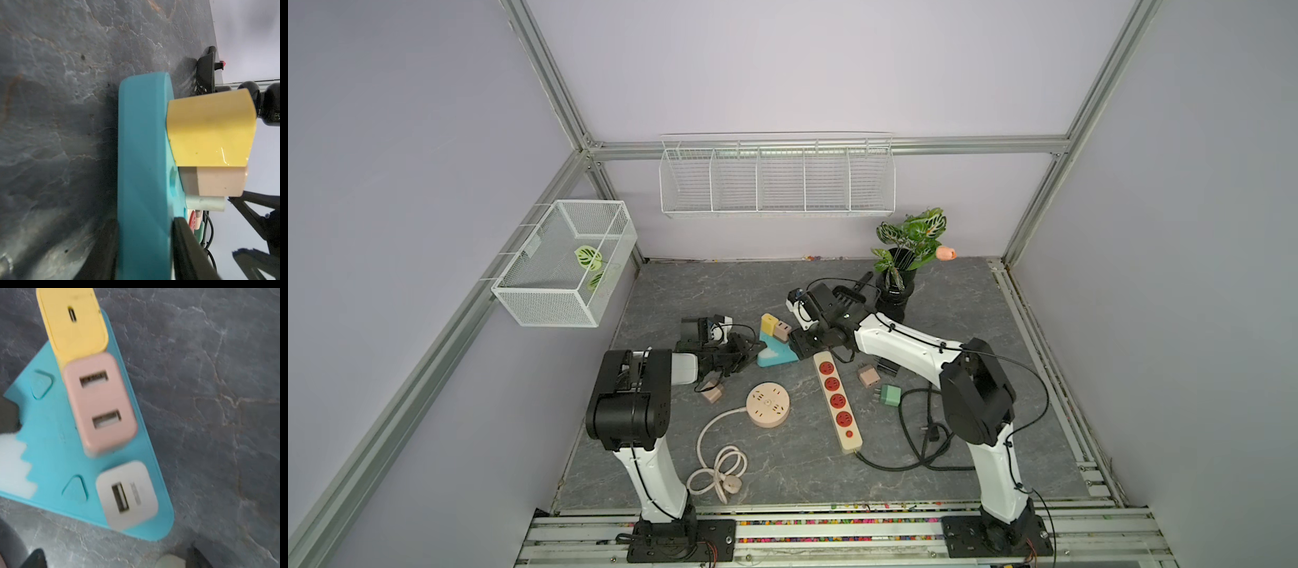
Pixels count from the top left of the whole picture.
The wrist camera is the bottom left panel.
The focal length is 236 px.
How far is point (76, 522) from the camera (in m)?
0.178
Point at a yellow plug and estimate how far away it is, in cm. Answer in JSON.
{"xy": [71, 317], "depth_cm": 11.2}
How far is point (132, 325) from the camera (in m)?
0.192
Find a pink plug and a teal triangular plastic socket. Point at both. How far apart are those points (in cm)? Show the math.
Pink plug: pixel (101, 404), depth ≈ 10.0 cm
Teal triangular plastic socket: pixel (52, 429), depth ≈ 13.9 cm
Difference across the image ≈ 3.2 cm
Depth difference = 13.9 - 10.0 = 3.9 cm
Total distance = √(difference across the image² + depth difference²) = √(3.2² + 3.9²) = 5.0 cm
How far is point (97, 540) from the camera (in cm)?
17.4
